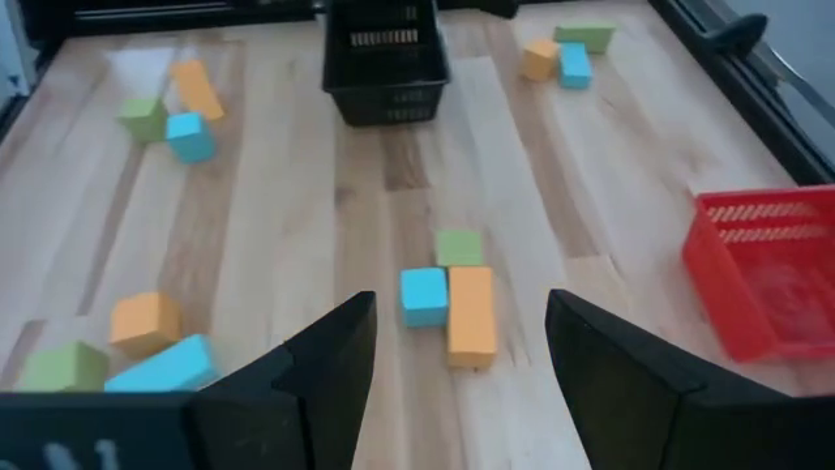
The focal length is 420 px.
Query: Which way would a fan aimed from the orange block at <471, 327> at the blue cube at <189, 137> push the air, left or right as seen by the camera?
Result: left
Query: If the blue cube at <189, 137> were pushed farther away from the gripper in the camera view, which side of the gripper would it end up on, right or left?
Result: left
